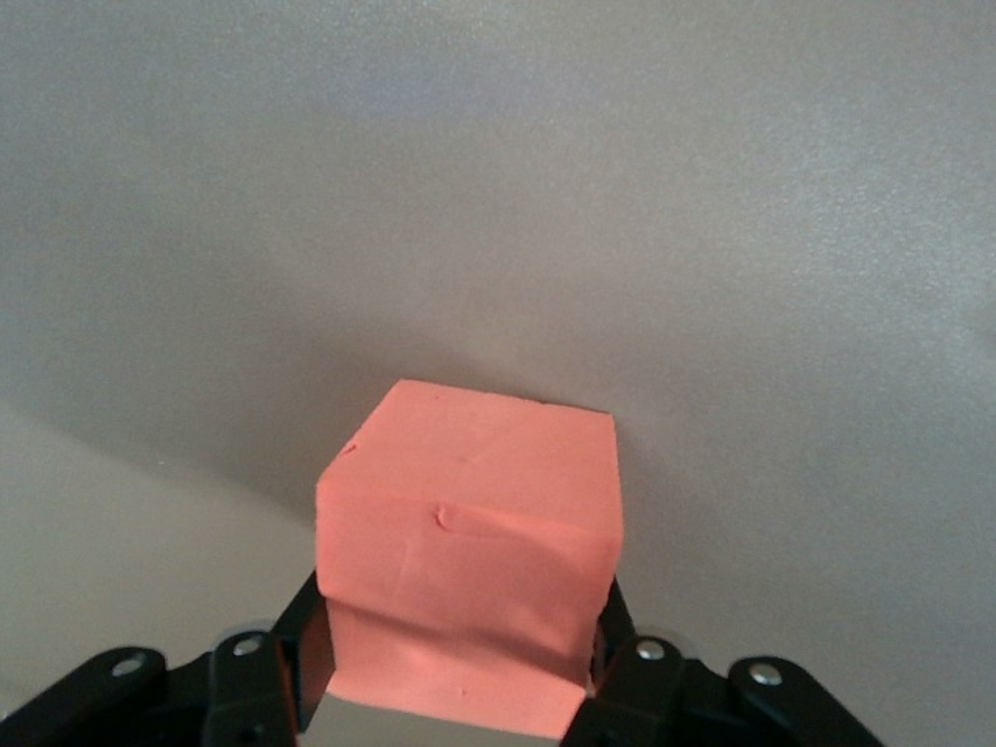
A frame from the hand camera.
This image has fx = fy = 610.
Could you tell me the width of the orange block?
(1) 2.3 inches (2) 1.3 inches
(1) 2.3 inches
